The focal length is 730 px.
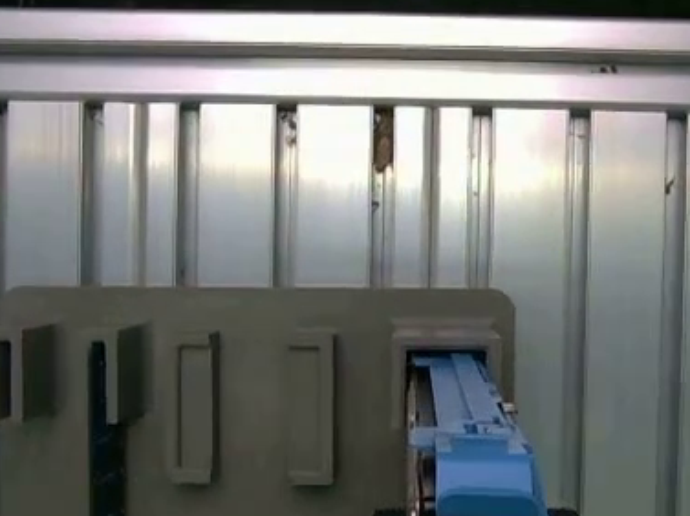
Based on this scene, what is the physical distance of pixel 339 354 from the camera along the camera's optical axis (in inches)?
11.39

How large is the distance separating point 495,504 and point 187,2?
3.862 feet

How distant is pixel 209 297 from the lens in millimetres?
296

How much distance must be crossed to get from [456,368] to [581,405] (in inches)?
3.90

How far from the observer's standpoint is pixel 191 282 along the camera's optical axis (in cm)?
31.0

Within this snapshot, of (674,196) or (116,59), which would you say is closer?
(674,196)

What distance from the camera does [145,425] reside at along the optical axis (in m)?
0.300

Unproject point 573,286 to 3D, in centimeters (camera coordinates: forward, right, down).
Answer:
(29.1, 9.4, 1.2)

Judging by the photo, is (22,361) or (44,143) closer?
(22,361)

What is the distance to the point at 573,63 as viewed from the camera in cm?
28.8

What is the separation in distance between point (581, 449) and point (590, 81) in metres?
0.151

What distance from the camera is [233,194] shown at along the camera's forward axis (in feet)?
1.000

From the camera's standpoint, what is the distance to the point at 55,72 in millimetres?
313

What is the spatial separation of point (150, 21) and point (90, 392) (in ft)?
0.492

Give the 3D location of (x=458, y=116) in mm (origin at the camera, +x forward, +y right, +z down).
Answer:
(294, 47, -58)

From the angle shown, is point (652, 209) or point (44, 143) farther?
point (44, 143)

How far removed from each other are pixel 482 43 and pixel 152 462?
8.45 inches

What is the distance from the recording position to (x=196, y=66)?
0.306 meters

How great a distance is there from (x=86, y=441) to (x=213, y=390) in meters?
0.048

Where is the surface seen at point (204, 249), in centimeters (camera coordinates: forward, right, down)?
(30.5, -5.7, -0.3)

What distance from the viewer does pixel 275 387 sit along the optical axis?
0.292 meters
